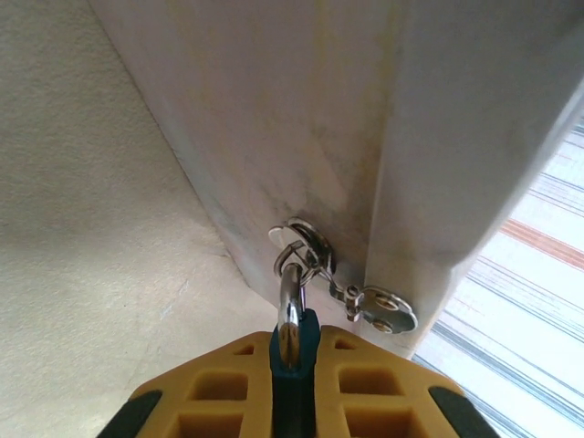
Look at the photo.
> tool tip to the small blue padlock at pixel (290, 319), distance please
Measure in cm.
1.8 centimetres away.
